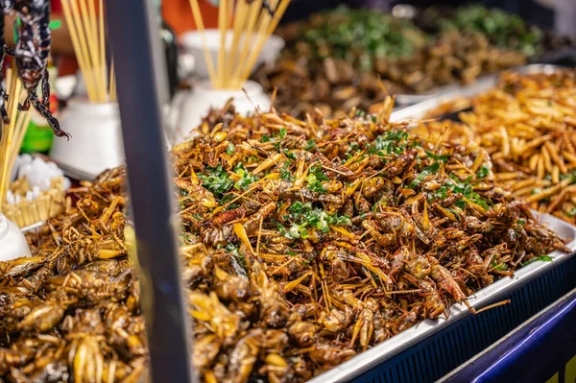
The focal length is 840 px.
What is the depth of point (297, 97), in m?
1.430
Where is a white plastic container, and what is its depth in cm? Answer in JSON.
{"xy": [214, 46], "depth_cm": 135.1}
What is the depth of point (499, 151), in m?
1.173
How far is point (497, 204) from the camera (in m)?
0.957
